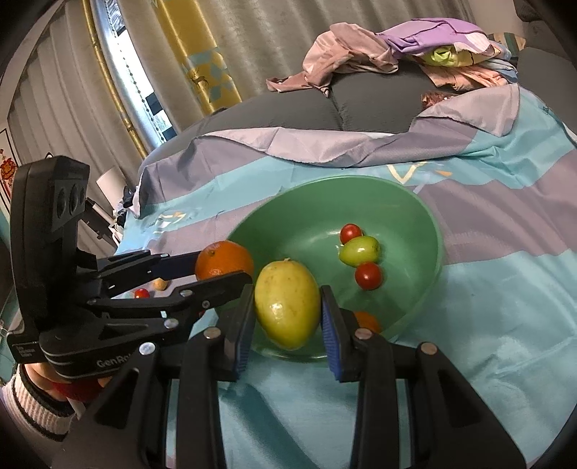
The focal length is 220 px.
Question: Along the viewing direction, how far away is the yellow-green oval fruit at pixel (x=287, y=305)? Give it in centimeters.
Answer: 9 centimeters

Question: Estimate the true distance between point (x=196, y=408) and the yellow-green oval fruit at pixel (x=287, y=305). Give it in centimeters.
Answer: 6 centimeters

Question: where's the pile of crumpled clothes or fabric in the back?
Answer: It's on top of the dark grey sofa.

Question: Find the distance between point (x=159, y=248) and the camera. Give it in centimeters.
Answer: 41 centimeters

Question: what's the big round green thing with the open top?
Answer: It's a green bowl.

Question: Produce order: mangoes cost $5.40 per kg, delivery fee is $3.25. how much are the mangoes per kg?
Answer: $5.40 per kg

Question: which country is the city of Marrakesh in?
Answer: Morocco

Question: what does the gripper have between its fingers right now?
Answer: A yellow-green oval fruit

